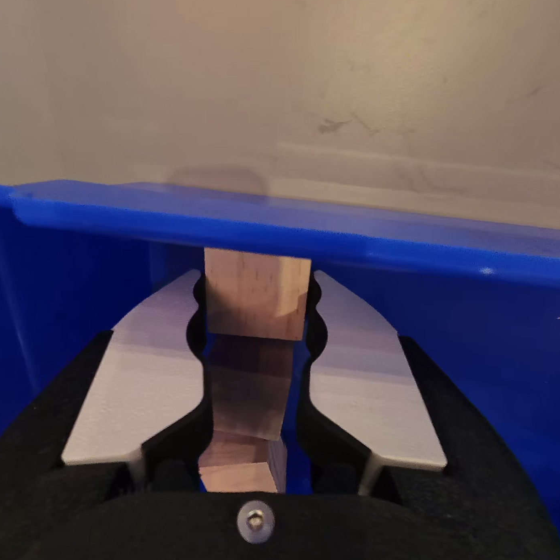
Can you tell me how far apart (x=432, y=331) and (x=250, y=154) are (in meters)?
0.12

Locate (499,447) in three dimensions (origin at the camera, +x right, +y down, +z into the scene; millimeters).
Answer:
(43, 34, 66)

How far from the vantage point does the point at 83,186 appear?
0.295 ft

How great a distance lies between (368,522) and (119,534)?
0.122ft

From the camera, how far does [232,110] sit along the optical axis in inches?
5.33

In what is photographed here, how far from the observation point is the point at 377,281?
0.16 meters

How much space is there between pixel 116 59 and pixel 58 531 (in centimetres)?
15.5

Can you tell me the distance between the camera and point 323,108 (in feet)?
0.44

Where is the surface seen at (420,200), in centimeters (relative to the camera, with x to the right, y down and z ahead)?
(6.0, -3.5, 14.7)

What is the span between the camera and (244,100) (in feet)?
0.44

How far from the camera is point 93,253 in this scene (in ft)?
0.38

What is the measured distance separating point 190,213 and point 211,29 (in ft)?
0.36

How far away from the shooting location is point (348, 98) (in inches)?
5.22

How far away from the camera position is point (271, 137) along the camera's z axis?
0.456ft

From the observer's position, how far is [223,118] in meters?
0.14

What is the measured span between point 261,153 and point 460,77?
0.259 feet

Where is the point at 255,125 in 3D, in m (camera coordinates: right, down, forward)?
(-0.011, -0.064, 0.137)
